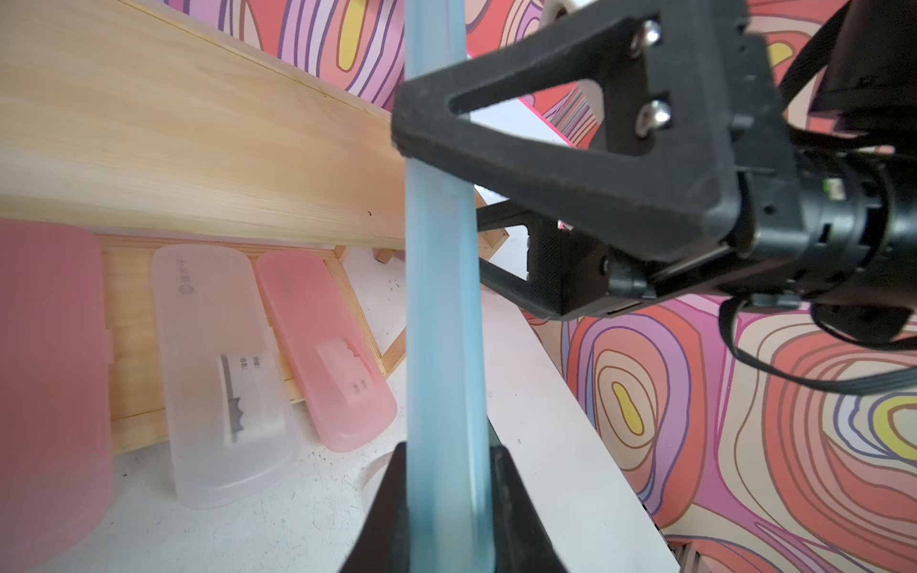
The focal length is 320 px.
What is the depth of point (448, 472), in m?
0.073
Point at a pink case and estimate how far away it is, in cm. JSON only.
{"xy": [351, 404], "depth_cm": 29.7}
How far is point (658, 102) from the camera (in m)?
0.078
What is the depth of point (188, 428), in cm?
22.5
